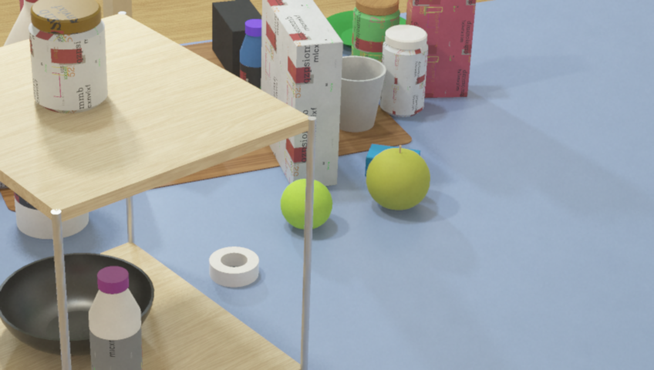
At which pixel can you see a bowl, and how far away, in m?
(39, 304), 1.597 m

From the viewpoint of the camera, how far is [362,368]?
1.554 meters

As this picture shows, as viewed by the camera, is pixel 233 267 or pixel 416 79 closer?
pixel 233 267

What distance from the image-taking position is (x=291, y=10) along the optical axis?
1873 millimetres

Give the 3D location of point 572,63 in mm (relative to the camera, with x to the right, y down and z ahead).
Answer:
(383, -189, 2256)

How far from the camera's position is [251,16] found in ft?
7.107

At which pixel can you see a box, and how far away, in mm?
(304, 82), 1805 mm

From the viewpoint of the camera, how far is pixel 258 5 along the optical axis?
172.78 inches

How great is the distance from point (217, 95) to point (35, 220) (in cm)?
42.4

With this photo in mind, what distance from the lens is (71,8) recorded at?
135.2 centimetres

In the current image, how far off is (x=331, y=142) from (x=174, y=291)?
12.93 inches

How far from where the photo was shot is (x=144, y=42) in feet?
5.010

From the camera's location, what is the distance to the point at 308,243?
1.451 metres

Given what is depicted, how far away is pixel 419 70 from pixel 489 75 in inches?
8.17

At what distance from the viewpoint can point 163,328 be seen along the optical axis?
62.36 inches

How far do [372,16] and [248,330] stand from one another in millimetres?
644

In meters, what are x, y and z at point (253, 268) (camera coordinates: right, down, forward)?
(-0.086, 0.097, 1.683)

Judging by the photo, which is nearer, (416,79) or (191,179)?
(191,179)

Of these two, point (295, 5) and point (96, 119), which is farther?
point (295, 5)
